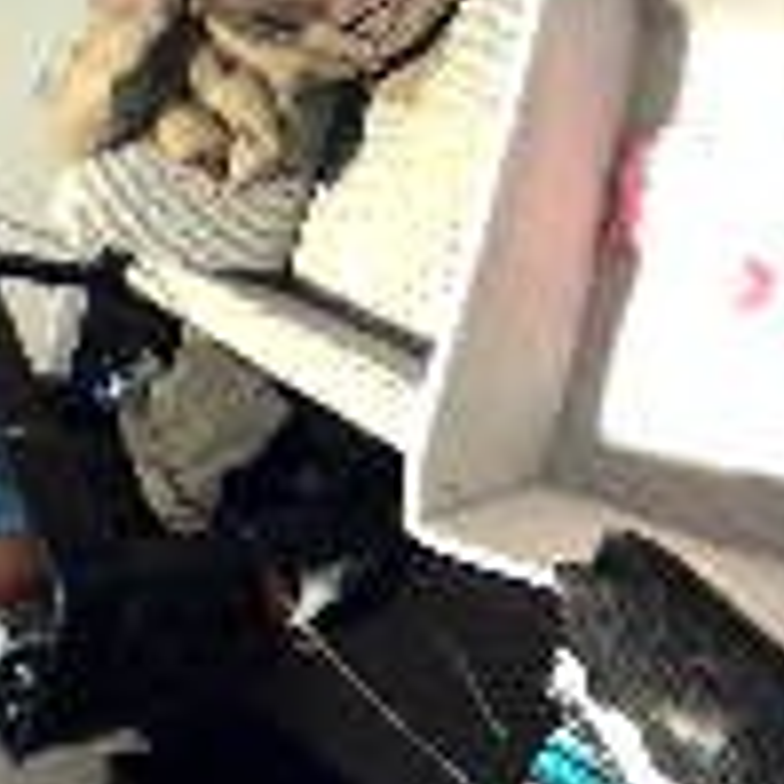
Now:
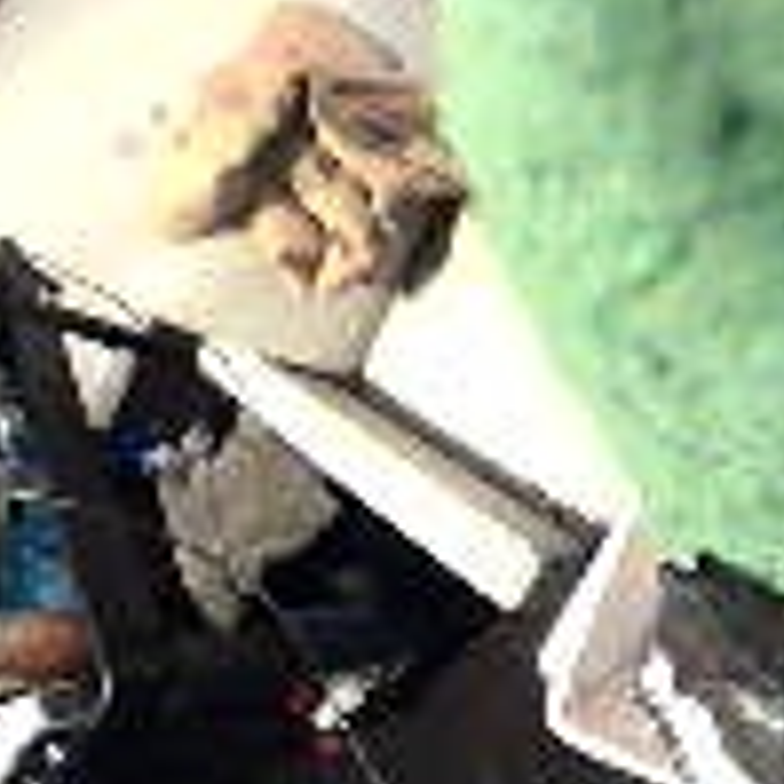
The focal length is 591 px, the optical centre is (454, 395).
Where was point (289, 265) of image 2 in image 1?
[198, 166]
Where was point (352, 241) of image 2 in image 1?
[257, 133]
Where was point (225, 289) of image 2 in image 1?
[137, 198]
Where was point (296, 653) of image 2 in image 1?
[261, 556]
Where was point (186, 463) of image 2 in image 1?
[140, 391]
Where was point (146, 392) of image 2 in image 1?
[92, 329]
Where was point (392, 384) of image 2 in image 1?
[322, 274]
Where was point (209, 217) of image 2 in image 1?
[111, 129]
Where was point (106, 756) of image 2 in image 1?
[76, 670]
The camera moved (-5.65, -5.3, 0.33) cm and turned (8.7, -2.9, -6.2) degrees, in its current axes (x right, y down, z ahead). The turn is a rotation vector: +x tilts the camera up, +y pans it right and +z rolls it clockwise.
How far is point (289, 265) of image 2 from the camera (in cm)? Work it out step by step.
In image 1: (198, 166)
Lens distortion: too large to triangulate
Depth ≈ 80.7 cm
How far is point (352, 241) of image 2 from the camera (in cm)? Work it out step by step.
In image 1: (257, 133)
Lens distortion: too large to triangulate
Depth ≈ 80.9 cm
